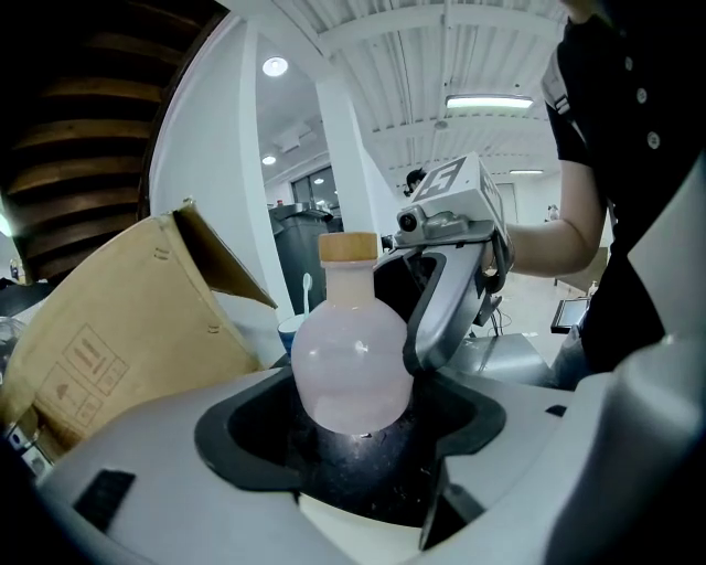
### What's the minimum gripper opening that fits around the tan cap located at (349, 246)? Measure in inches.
0.4 inches.

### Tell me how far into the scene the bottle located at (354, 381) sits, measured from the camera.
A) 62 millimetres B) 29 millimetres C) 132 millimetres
A

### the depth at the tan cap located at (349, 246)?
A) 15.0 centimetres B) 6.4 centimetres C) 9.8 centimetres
B

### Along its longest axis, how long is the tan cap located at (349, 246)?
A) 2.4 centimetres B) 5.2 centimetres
A

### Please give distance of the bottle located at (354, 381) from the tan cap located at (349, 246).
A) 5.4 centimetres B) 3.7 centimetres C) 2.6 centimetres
A

